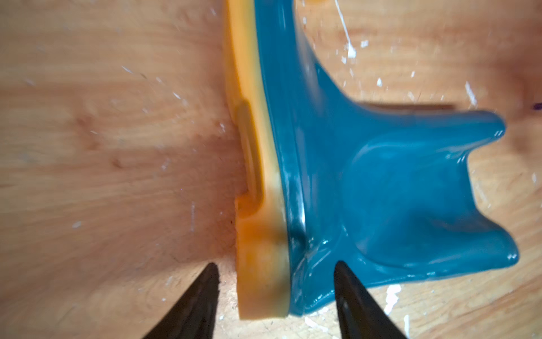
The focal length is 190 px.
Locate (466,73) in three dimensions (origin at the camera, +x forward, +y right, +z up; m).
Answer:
(0.240, 0.244, 0.108)

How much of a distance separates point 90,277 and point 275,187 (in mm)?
144

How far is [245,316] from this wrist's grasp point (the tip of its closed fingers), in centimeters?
3.1

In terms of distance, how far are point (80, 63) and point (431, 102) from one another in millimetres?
337

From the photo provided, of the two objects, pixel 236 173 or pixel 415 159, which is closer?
pixel 236 173

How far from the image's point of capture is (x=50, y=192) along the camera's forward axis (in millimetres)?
130

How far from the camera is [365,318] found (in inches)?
2.54

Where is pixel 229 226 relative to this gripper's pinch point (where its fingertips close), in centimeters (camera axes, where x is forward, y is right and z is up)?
(5.9, -3.6, 0.3)

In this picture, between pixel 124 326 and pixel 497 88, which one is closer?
pixel 124 326

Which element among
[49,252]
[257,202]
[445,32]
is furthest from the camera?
[445,32]

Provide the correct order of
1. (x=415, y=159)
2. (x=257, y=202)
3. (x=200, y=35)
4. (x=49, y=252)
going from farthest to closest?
1. (x=415, y=159)
2. (x=200, y=35)
3. (x=49, y=252)
4. (x=257, y=202)

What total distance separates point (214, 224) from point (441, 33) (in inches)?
13.32

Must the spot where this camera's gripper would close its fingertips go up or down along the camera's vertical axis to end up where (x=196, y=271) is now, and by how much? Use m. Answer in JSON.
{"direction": "down", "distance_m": 0.027}

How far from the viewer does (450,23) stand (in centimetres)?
24.5

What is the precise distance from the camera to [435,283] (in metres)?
0.192

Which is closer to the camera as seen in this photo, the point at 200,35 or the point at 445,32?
the point at 200,35

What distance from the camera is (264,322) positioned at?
151 millimetres

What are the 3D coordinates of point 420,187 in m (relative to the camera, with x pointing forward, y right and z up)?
(0.193, 0.150, -0.022)

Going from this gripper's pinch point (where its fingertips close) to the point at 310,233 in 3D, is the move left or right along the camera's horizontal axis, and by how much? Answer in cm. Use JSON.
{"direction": "right", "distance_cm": 2.0}

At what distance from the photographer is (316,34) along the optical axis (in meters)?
0.194

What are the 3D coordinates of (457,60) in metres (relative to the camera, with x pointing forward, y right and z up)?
(0.240, 0.232, 0.123)

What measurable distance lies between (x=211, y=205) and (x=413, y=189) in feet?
0.640

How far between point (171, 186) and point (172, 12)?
139 mm

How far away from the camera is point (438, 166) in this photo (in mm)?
202

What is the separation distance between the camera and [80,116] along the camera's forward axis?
0.139 meters

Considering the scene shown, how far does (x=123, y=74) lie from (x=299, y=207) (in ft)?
0.542

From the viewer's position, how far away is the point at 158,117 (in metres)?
0.151
